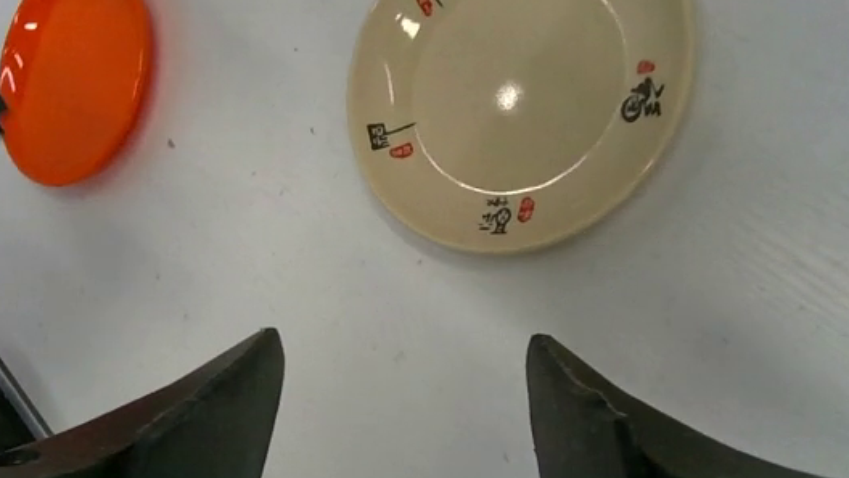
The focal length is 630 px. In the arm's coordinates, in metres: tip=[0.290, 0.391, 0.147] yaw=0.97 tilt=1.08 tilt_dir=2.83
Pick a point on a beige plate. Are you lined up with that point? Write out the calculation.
Beige plate: pixel (523, 65)
Spot straight below the gripper: (557, 352)
Gap right in the image: about -0.010 m
Gap up in the image: about 0.123 m
Image right, in the arm's axes = (cos(yaw), sin(yaw)) = (cos(0.97), sin(0.97)) = (0.565, 0.825)
Image up, in the arm's axes = (-sin(yaw), cos(yaw)) = (-0.825, 0.565)
Move = gap right * image right + gap up * image up = -0.010 * (0.565, 0.825) + 0.123 * (-0.825, 0.565) = (-0.107, 0.061) m
New position = tip + move = (0.290, 0.391) + (-0.107, 0.061) = (0.183, 0.452) m
Length of the move = sqrt((-0.107)^2 + 0.061^2) = 0.123 m
Lined up (within 0.02 m)? 0.123 >= 0.02, so no
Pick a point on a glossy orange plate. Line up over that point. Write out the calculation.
Glossy orange plate: pixel (77, 53)
Spot straight below the gripper: (557, 352)
Gap right in the image: about -0.317 m
Gap up in the image: about 0.195 m
Image right, in the arm's axes = (cos(yaw), sin(yaw)) = (cos(0.97), sin(0.97)) = (0.565, 0.825)
Image up, in the arm's axes = (-sin(yaw), cos(yaw)) = (-0.825, 0.565)
Move = gap right * image right + gap up * image up = -0.317 * (0.565, 0.825) + 0.195 * (-0.825, 0.565) = (-0.340, -0.151) m
New position = tip + move = (0.290, 0.391) + (-0.340, -0.151) = (-0.050, 0.240) m
Length of the move = sqrt((-0.340)^2 + (-0.151)^2) = 0.372 m
Lined up before the move (within 0.02 m)? 0.372 >= 0.02, so no
